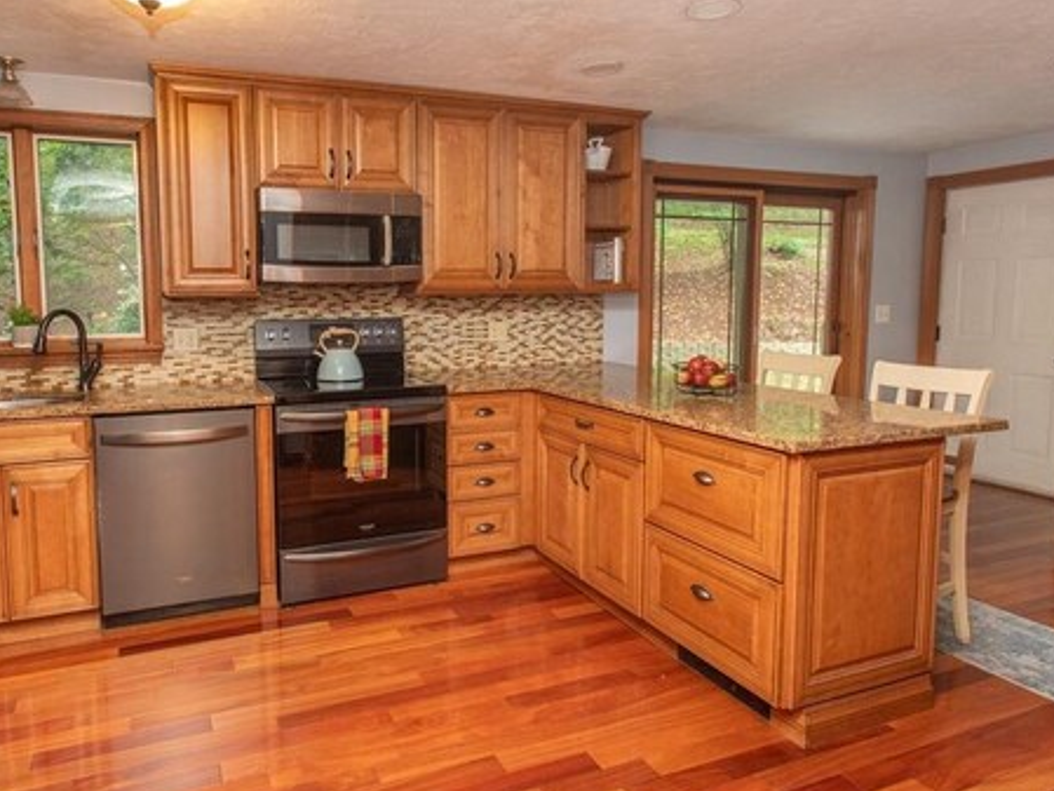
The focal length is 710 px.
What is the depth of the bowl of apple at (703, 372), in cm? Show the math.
Edges: (676, 376), (737, 376)
Actual size: about 23.0 cm
Apparent size = 737 - 676 = 61 px
Distance from the camera = focal length * actual size / apparent size = 710 * 23.0 / 61 = 267.7 cm
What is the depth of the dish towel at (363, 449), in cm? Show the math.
Edges: (366, 406), (365, 482)
Actual size: about 31.9 cm
Apparent size = sqrt((366 - 365)^2 + (482 - 406)^2) = 76 px
Distance from the camera = focal length * actual size / apparent size = 710 * 31.9 / 76 = 298.0 cm
